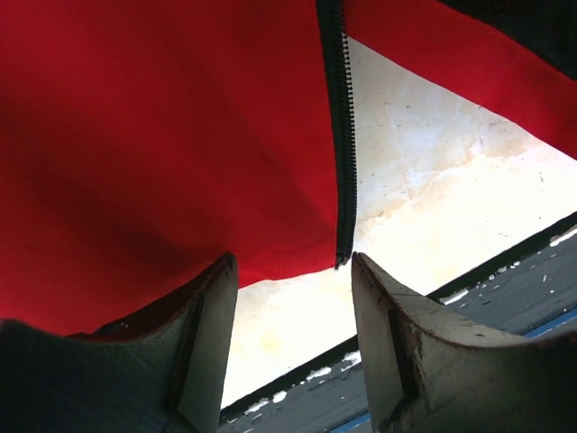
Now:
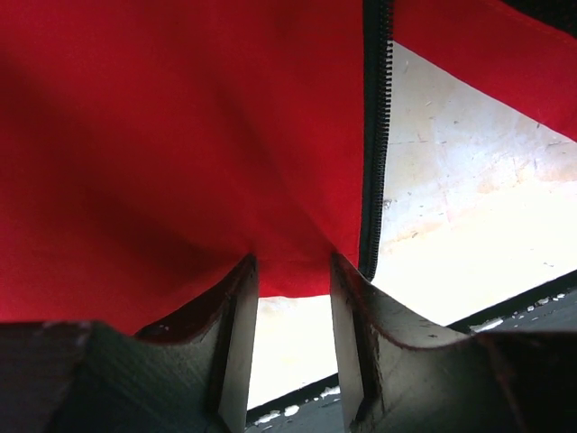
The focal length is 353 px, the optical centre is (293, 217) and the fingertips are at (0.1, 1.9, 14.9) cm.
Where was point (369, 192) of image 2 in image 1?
[343, 181]
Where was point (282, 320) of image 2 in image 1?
[265, 307]
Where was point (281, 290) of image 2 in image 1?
[266, 274]
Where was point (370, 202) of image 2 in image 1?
[345, 190]
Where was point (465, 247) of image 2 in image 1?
[428, 223]
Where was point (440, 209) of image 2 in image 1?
[402, 188]
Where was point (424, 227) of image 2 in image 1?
[389, 206]
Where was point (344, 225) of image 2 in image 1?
[321, 213]
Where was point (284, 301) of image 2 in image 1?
[265, 287]
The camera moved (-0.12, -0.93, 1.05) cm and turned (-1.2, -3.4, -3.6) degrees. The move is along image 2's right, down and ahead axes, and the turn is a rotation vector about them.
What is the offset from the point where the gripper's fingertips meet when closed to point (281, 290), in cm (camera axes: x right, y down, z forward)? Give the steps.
Match in image 1: (266, 274)
Lens distortion: small
With the camera's turn undone = (266, 274) rotated by (1.2, 3.4, 3.6) degrees = (284, 265)
Disparity in y = 265 − 290 = -25 px
Pixels from centre = 265 − 217 = 48 px
Depth = (focal length × move down − pixels from centre × move ahead) ÷ disparity = (353 × (-0.93) − 48 × 1.05) ÷ (-25) = (-328.29 − 50.4) ÷ (-25) = -378.69 ÷ (-25) = 15.1 cm
Right of the camera = (x − centre x) × depth ÷ focal length = (281 − 293) × 15.1 ÷ 353 = -0.5 cm
Down from the camera = (y − centre y) × depth ÷ focal length = (290 − 217) × 15.1 ÷ 353 = 3.1 cm
Offset = (right, down, depth) − fingertips = (-0.5, 3.1, 15.1) − (0.1, 1.9, 14.9) = (-0.6, 1.2, 0.2) cm
Is that point where the fingertips would close? yes
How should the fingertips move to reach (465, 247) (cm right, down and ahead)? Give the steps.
Match in image 1: (428, 223)
Lens distortion: small
With the camera's turn undone = (428, 223) rotated by (1.2, 3.4, 3.6) degrees = (452, 225)
Disparity in y = 225 − 247 = -22 px
Pixels from centre = 225 − 217 = 8 px
Depth = (focal length × move down − pixels from centre × move ahead) ÷ disparity = (353 × (-0.93) − 8 × 1.05) ÷ (-22) = (-328.29 − 8.4) ÷ (-22) = -336.69 ÷ (-22) = 15.3 cm
Right of the camera = (x − centre x) × depth ÷ focal length = (465 − 293) × 15.3 ÷ 353 = 7.5 cm
Down from the camera = (y − centre y) × depth ÷ focal length = (247 − 217) × 15.3 ÷ 353 = 1.3 cm
Offset = (right, down, depth) − fingertips = (7.5, 1.3, 15.3) − (0.1, 1.9, 14.9) = (7.4, -0.6, 0.4) cm
Is that point where the fingertips would close? no
